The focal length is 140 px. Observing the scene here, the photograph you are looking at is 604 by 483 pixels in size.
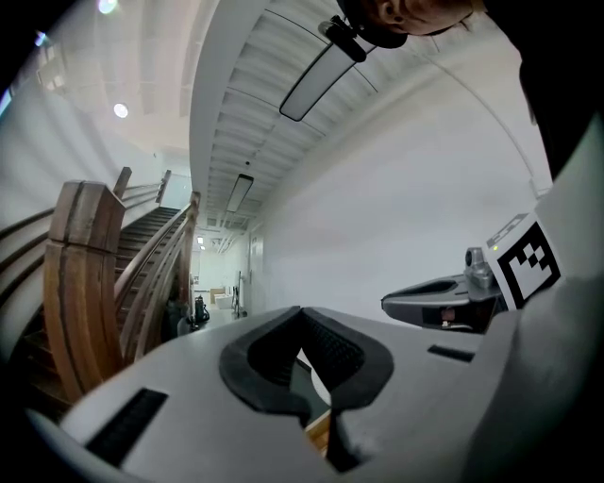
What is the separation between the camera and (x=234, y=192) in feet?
6.654

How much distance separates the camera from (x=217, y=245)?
4475mm

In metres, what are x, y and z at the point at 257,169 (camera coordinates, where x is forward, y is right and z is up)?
(2.009, -0.673, 1.097)

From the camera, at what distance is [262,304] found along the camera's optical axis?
2561mm

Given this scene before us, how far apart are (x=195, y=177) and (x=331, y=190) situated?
195.4cm

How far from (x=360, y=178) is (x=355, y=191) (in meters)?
0.112

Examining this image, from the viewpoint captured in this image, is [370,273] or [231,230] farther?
[231,230]

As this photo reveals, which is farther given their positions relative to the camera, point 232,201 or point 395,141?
point 232,201

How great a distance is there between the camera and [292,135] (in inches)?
56.91

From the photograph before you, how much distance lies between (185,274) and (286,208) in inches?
72.57

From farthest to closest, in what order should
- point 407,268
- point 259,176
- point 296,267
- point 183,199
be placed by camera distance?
point 183,199 > point 259,176 > point 296,267 > point 407,268

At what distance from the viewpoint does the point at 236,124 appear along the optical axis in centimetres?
120.7

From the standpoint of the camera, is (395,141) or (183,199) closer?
(395,141)

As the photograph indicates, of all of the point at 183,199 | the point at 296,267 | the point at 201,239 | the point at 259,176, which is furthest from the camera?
the point at 201,239

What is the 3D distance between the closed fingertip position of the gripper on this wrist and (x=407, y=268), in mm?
831

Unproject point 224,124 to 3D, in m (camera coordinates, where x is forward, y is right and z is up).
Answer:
(1.171, -0.825, 1.245)

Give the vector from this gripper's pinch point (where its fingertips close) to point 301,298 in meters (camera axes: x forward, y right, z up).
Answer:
(1.398, -0.001, -0.592)

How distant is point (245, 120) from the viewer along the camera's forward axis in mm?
1172

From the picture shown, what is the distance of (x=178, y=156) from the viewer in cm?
294.0

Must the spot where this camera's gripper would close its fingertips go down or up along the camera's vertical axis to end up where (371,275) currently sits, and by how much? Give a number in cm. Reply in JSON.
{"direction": "down", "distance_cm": 18.3}

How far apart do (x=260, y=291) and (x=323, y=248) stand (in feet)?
6.651

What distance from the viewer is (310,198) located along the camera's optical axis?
156.5 centimetres

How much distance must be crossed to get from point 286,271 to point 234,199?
1497mm

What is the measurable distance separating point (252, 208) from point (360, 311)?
310.1 cm

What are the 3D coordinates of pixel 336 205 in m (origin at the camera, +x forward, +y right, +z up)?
(1.219, 0.314, 0.313)

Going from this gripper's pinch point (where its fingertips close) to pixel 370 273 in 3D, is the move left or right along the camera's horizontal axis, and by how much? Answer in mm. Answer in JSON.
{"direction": "right", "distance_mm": 455}

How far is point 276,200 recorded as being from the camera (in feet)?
7.949
